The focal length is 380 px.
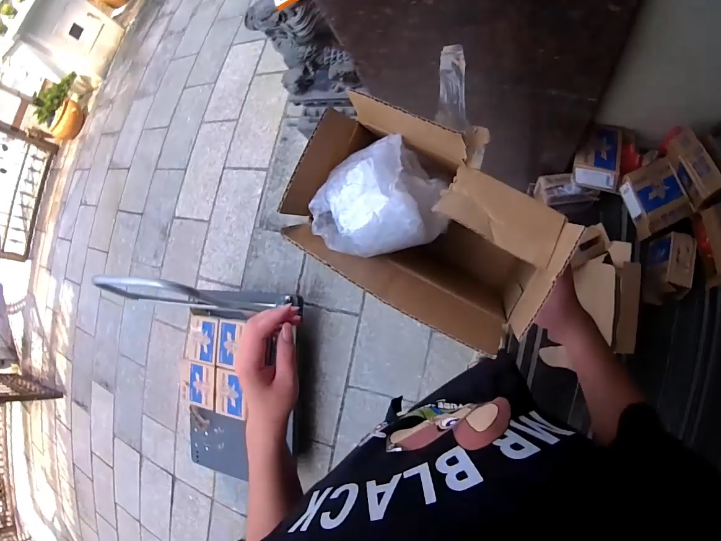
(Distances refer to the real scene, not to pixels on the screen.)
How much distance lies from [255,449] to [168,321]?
1844 millimetres

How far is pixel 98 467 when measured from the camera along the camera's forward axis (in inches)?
79.81

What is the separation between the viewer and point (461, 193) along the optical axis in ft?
0.945

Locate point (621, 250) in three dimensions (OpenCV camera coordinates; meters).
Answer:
(0.736, -0.046, 0.897)

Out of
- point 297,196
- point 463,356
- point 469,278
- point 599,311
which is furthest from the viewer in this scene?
point 463,356

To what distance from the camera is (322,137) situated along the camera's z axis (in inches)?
11.31

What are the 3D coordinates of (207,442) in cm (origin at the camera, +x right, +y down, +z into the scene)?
(-72.6, 83.5, 160.2)

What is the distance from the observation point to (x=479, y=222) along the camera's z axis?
0.915ft

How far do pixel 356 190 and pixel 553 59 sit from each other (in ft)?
2.064

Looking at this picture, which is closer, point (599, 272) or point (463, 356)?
point (599, 272)

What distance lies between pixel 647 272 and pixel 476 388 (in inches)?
30.08

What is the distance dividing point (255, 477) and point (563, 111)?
3.279ft

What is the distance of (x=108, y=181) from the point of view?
2.337 metres

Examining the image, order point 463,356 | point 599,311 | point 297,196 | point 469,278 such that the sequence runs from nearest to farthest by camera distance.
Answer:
point 297,196, point 469,278, point 599,311, point 463,356

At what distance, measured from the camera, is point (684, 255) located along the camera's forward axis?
0.817 m

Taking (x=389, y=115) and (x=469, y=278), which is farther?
(x=469, y=278)

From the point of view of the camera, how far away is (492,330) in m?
0.286

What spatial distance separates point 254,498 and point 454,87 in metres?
0.489

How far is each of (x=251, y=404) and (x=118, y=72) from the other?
347.7 cm

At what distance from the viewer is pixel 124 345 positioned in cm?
207.9

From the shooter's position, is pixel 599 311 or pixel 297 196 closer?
pixel 297 196

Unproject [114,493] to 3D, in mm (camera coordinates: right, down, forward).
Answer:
(-1721, 1613, 1946)

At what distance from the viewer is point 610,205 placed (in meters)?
1.103
